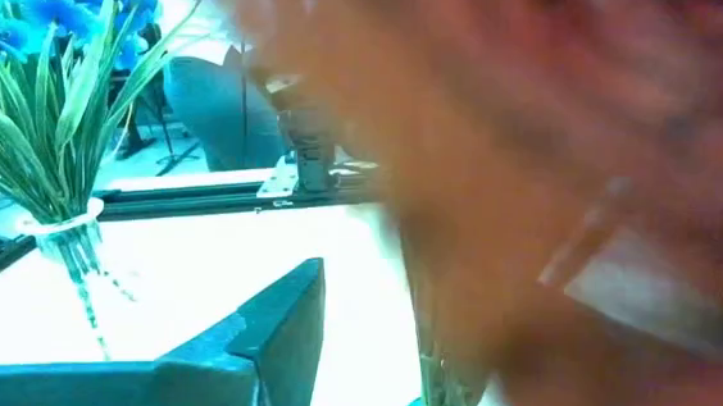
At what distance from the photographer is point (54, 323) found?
0.383m

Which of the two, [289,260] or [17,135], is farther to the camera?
[289,260]

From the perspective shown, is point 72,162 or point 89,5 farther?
point 72,162

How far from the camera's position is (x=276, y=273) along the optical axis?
435 millimetres

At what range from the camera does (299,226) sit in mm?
535

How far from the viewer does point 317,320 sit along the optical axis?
0.091 meters

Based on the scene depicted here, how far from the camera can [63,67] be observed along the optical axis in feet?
0.687

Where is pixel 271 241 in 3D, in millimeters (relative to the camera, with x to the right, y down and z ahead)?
(-110, 47, 503)

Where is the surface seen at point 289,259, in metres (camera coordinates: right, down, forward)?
(-0.080, 0.063, 0.461)

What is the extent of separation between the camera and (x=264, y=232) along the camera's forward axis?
527 mm

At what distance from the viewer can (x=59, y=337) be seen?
1.190 ft

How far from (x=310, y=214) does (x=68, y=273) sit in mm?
320

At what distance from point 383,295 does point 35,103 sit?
0.291m

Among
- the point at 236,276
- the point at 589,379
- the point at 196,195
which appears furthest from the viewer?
the point at 196,195

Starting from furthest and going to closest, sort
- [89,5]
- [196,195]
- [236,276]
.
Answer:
[196,195] → [236,276] → [89,5]

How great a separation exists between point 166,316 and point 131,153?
14.594 ft

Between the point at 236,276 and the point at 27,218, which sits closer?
the point at 27,218

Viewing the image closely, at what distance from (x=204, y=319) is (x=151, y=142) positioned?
465.5cm

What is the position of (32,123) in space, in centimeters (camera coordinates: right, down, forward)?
(-17.3, -4.2, 21.7)

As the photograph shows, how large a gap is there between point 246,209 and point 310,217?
0.342ft

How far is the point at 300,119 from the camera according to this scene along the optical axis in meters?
0.545

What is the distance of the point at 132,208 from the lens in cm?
60.8
